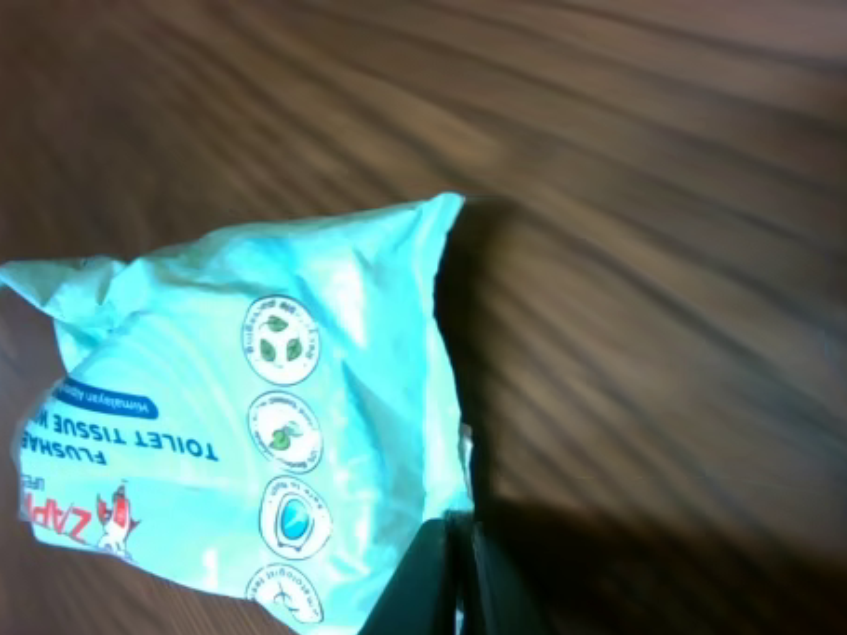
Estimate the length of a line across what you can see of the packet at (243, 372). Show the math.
True size ≈ 6.8 cm
Edges: (224, 229), (278, 616)
Apparent size = √((278 - 224)² + (616 - 229)²) = 391 px
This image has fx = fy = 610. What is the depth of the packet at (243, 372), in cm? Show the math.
Distance from the camera = focal length · true size / apparent size = 610 · 6.8 / 391 = 10.6 cm
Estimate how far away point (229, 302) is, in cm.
9.8
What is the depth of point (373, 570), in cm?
9.4
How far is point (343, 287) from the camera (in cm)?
9.2
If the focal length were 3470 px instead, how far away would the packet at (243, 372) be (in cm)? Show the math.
Distance from the camera = focal length · true size / apparent size = 3470 · 6.8 / 391 = 60.3 cm
